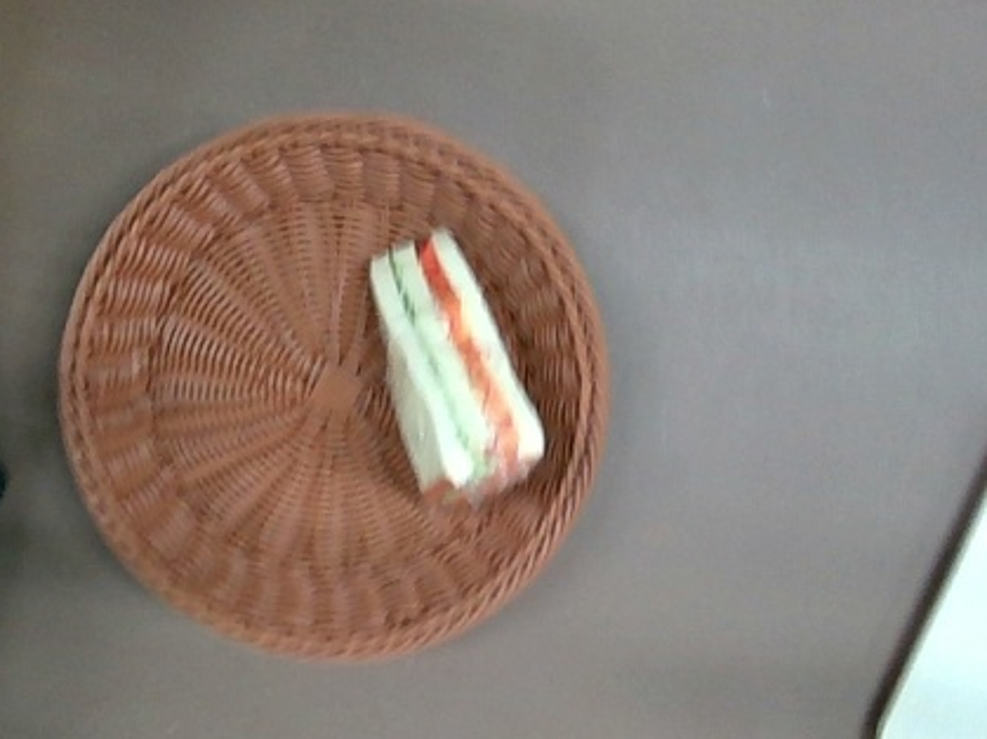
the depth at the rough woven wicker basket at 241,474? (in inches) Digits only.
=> 20.7
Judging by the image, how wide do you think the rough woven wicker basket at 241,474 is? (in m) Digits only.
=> 0.287
